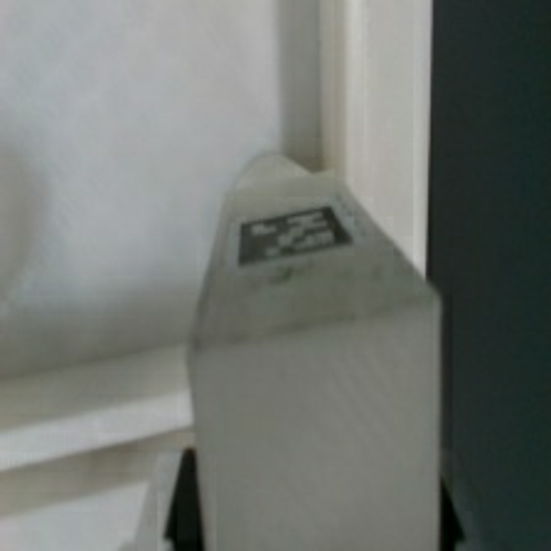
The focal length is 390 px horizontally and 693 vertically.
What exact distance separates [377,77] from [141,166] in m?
0.078

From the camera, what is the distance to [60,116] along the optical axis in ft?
0.407

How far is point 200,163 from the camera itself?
0.134m

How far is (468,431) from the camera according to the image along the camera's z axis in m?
0.172

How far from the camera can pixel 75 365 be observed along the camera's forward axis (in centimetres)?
13.5

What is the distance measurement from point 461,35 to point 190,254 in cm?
11.0

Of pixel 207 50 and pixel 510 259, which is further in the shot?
pixel 510 259

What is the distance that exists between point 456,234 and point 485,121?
0.088 ft

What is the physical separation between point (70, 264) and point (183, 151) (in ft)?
0.142

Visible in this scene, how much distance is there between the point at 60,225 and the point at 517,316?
181mm

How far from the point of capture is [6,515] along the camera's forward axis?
113 mm

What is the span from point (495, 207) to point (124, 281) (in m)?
0.145

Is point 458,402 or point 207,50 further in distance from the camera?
point 458,402

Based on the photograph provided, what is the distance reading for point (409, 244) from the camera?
0.407 ft

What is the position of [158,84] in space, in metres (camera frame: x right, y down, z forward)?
(-0.040, -0.035, 0.128)

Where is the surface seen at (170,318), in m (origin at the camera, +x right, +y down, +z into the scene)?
(-0.039, 0.010, 0.139)

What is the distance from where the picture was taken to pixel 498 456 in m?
0.177

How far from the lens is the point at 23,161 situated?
124mm

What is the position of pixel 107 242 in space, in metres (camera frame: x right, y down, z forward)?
(-0.058, -0.006, 0.132)

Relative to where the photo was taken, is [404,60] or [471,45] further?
[471,45]

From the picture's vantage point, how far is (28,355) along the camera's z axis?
132 millimetres
